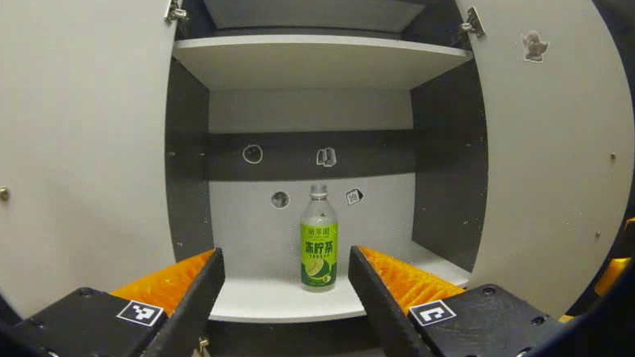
> is the bottle @ <319, 238> behind pixel <292, 266> depth-wise
Return a boolean.
false
> Which is farther away in this picture, pixel <421, 102> or the open cabinet @ <314, 60>? Tell me briefly.
Farther: pixel <421, 102>
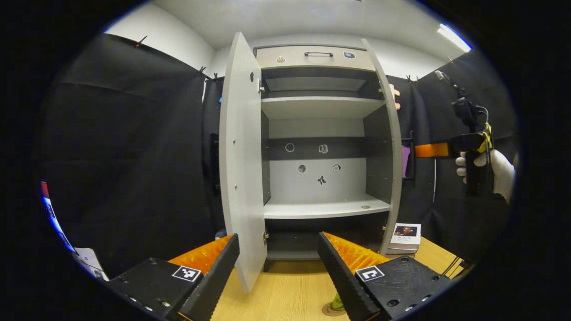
> is the cabinet @ <317, 132> behind pixel <203, 115> depth-wise
Return a boolean.
false
> Which is farther away in this picture, pixel <160, 173> or pixel <330, 267>? Tell me briefly.
Farther: pixel <160, 173>
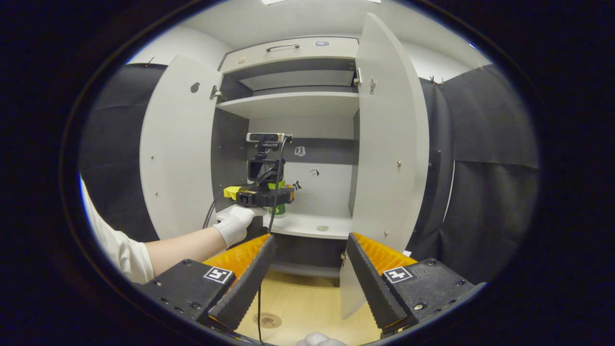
> is pixel <434, 130> behind pixel <286, 227> depth-wise
Return a boolean.
true
> Which is farther away in this picture, pixel <325, 103> or pixel <432, 231>? Tell me briefly.
Farther: pixel <432, 231>
